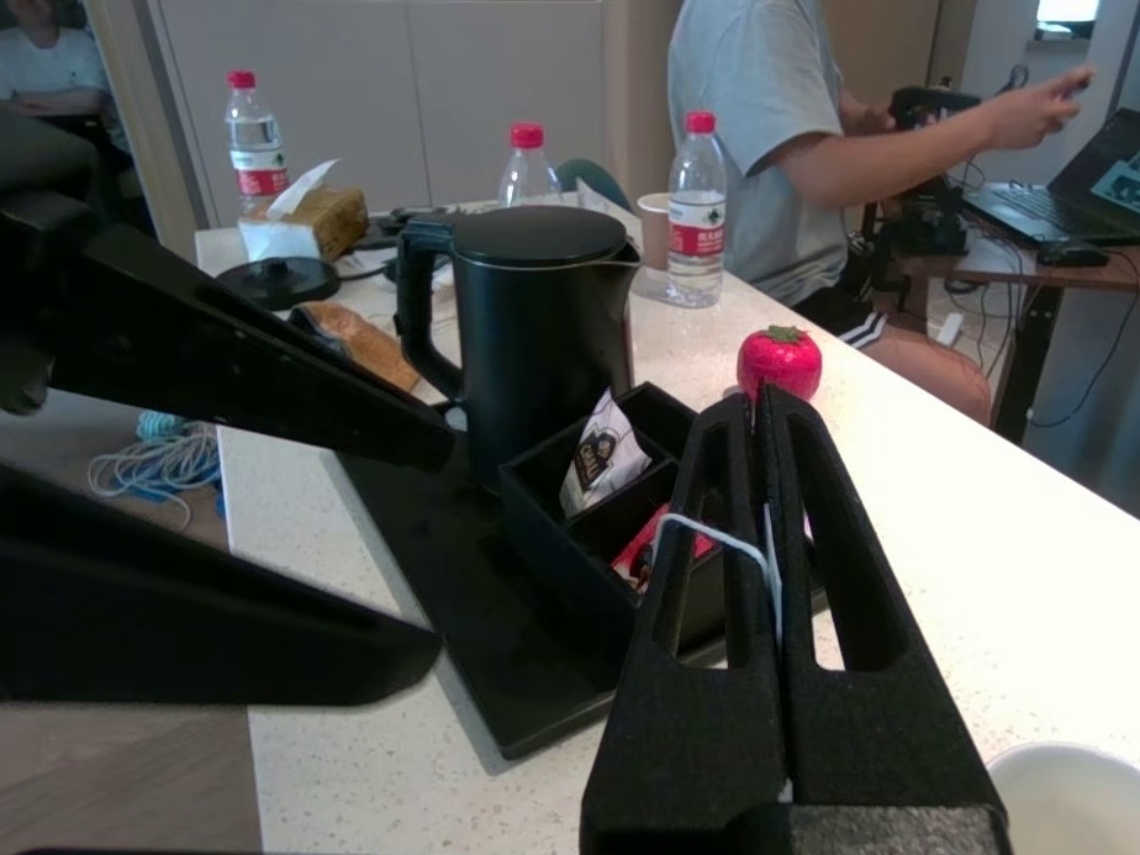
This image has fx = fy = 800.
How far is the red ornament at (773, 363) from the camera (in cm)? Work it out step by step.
Physical size ~ 7.3 cm
Edge pixels: (737, 364), (821, 362)
Size in the image = sqrt((821 - 737)**2 + (364 - 362)**2) = 84 px
Distance from the camera = focal length * physical size / size in the image = 800 * 7.3 / 84 = 69.5 cm
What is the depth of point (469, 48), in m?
2.06
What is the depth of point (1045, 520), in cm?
58.5
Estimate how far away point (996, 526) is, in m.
0.58
